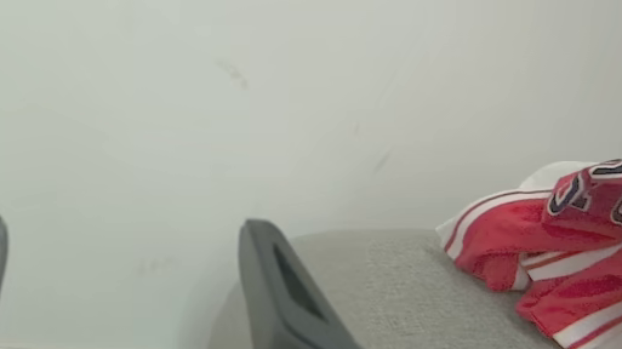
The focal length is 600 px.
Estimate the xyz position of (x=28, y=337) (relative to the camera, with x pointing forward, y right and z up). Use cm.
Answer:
(65.2, -33.6, -20.0)

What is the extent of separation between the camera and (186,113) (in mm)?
585

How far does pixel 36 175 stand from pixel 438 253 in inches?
15.35

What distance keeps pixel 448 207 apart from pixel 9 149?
46.5cm

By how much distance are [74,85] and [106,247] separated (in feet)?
0.616

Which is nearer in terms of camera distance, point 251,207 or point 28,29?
point 28,29

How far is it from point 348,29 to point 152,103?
7.74 inches

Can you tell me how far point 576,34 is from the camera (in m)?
0.635

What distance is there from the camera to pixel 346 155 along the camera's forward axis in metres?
0.638

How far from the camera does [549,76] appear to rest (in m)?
0.647

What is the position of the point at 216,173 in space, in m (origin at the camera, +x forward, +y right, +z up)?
(0.617, -0.098, 0.001)

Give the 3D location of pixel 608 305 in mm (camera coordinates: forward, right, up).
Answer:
(371, 155, -72)

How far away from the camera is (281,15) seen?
0.569 m

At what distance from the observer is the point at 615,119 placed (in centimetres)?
67.9

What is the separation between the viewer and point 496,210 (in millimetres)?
420

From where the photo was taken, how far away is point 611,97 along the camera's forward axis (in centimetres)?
66.8

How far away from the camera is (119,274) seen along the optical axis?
640 millimetres

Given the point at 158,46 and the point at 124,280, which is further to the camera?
the point at 124,280

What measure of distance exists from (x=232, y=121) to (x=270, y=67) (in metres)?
0.065

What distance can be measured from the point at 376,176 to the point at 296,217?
91 mm
